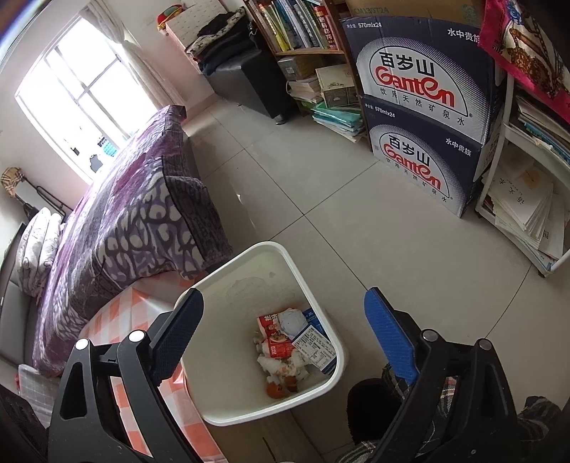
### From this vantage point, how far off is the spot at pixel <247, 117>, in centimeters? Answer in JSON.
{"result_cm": 127.4}

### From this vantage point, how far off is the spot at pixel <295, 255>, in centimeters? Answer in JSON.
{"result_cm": 59.6}

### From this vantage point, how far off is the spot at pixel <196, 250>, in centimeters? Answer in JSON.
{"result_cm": 46.5}

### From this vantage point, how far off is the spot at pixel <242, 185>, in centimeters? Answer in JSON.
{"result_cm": 86.6}

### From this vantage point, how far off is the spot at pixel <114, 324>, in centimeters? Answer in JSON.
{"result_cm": 36.5}

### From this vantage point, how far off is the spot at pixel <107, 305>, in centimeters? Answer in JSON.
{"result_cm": 42.0}

